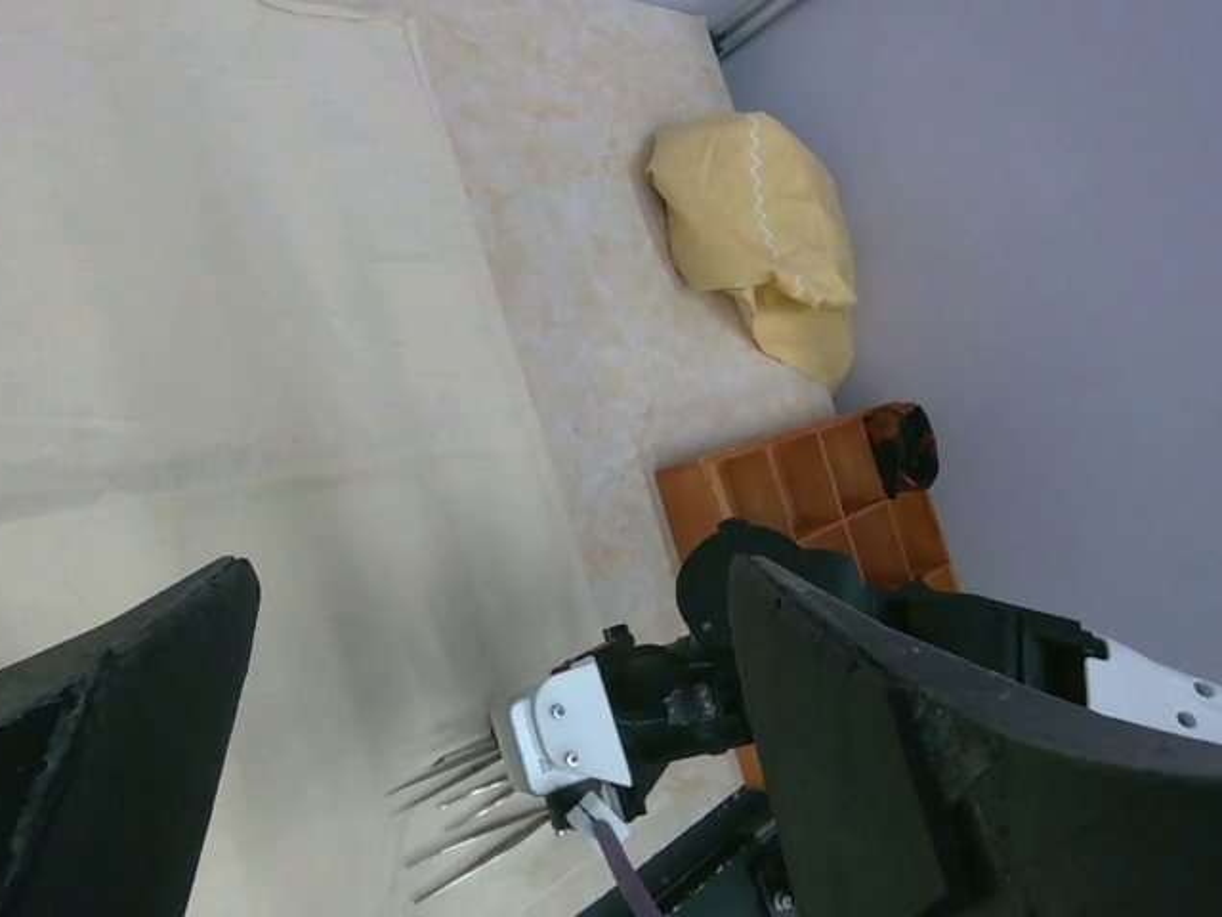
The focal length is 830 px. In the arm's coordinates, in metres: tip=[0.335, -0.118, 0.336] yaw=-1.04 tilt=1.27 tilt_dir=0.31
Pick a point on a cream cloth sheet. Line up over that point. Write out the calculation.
Cream cloth sheet: pixel (90, 344)
Going straight down, the gripper lands at: (109, 675)
Error right in the image ≈ -0.034 m
Error up in the image ≈ 0.164 m
Image right, in the arm's axes = (cos(yaw), sin(yaw)) = (cos(-1.04), sin(-1.04)) = (0.506, -0.862)
Image up, in the arm's axes = (-sin(yaw), cos(yaw)) = (0.862, 0.506)
Move = error right × image right + error up × image up = -0.034 × (0.506, -0.862) + 0.164 × (0.862, 0.506) = (0.124, 0.112) m
Goal = tip + move = (0.335, -0.118) + (0.124, 0.112) = (0.459, -0.006) m
Length of the move = √(0.124² + 0.112²) = 0.167 m
Already lined up (within 0.02 m)? 0.167 ≥ 0.02, so no
